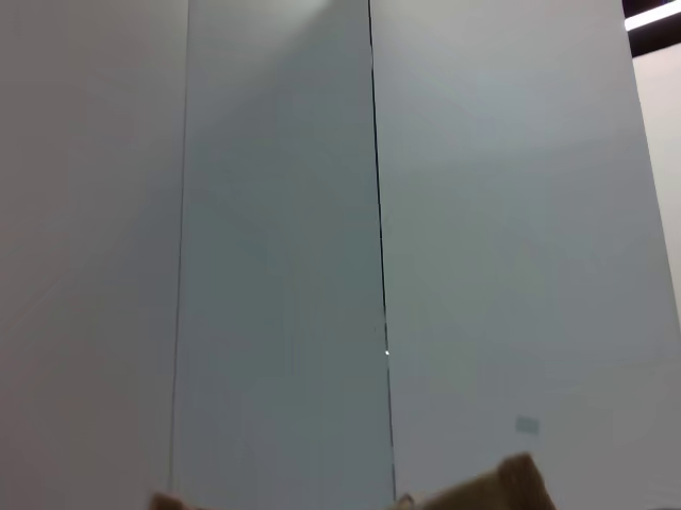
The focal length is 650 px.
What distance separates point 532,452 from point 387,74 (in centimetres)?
66.7

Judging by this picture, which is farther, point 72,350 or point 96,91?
point 96,91

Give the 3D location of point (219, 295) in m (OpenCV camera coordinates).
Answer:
(-0.133, 0.045, 0.760)

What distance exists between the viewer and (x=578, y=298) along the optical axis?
2.997 feet

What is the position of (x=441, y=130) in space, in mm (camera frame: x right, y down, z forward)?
(178, -212, 1076)

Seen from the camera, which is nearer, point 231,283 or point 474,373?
point 231,283

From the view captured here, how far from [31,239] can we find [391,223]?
2.049 ft

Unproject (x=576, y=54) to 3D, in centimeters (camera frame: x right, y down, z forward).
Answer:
(36.6, -30.8, 98.8)

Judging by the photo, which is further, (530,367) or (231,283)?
(530,367)

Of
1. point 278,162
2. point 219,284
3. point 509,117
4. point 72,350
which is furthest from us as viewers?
point 509,117

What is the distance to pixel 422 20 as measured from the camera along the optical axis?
1.136 m

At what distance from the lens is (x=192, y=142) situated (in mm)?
771

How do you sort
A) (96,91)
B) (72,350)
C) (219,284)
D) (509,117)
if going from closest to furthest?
(72,350), (96,91), (219,284), (509,117)

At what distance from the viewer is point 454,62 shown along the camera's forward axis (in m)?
1.088

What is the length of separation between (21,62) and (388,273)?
24.95 inches

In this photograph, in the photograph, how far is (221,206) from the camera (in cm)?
79.2

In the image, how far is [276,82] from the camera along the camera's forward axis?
3.047 feet

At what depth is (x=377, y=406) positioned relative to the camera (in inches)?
38.83

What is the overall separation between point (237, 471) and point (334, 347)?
0.824 ft

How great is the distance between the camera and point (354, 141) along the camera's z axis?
107.6 cm

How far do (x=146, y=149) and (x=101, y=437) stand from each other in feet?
0.999

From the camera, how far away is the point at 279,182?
89.2cm

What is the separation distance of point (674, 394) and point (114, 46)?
2.589ft
